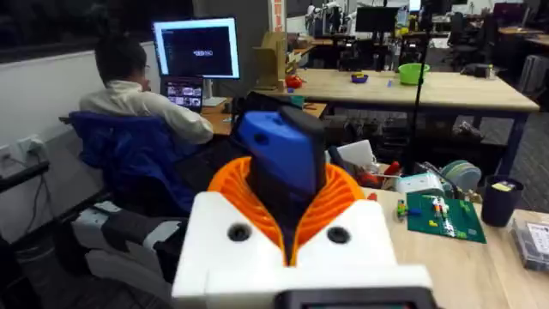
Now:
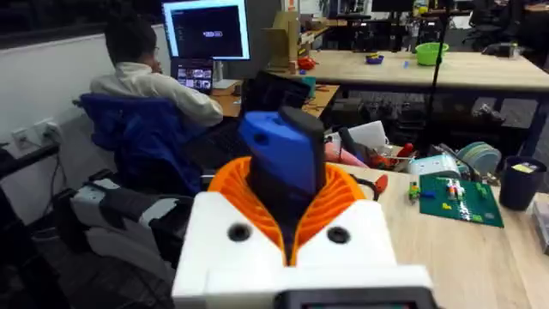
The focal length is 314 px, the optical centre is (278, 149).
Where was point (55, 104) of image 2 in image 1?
[41, 121]
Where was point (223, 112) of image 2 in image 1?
[213, 129]
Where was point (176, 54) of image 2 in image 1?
[166, 72]
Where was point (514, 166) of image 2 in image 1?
[493, 185]
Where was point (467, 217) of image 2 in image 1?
[452, 234]
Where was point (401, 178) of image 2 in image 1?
[389, 195]
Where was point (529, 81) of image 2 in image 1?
[505, 100]
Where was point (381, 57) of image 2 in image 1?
[365, 76]
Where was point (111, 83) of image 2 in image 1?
[101, 101]
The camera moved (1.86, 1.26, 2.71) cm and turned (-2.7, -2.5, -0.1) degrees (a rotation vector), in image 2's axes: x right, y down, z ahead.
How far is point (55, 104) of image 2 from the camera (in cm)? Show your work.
In image 1: (41, 121)
Lens distortion: small
With the camera's turn undone = (41, 121) rotated by (2.7, 2.5, 0.1) degrees = (61, 107)
Shift in x = 61 - 55 = 6 px, too small to triangulate
Estimated depth ≈ 204.4 cm
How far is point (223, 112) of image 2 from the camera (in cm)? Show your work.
In image 1: (213, 129)
Lens distortion: small
With the camera's turn undone = (213, 129) rotated by (2.7, 2.5, 0.1) degrees = (227, 114)
Shift in x = 227 - 223 = 4 px, too small to triangulate
Estimated depth ≈ 165.7 cm
